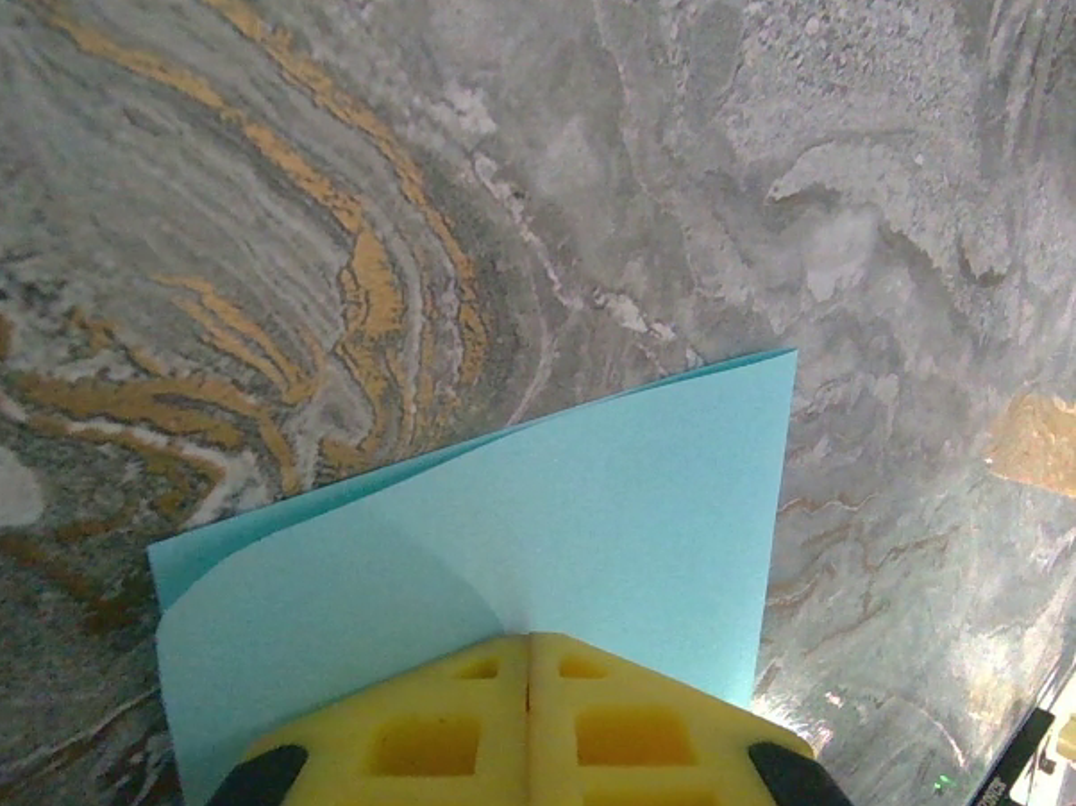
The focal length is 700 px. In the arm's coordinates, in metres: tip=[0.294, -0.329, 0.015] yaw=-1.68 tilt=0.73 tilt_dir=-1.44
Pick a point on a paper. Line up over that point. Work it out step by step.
Paper: at (608, 524)
Spot straight below the gripper: (518, 671)
Gap right in the picture ≈ 0.015 m
Gap up in the picture ≈ 0.018 m
Picture right, in the arm's axes = (cos(yaw), sin(yaw)) = (cos(-1.68), sin(-1.68)) = (-0.109, -0.994)
Picture up, in the arm's axes = (-sin(yaw), cos(yaw)) = (0.994, -0.109)
Move = gap right × picture right + gap up × picture up = 0.015 × (-0.109, -0.994) + 0.018 × (0.994, -0.109) = (0.016, -0.017) m
Goal = tip + move = (0.294, -0.329) + (0.016, -0.017) = (0.310, -0.346) m
Distance to move = √(0.016² + (-0.017)²) = 0.023 m
Lined up before moving (within 0.02 m)? 0.023 ≥ 0.02, so no
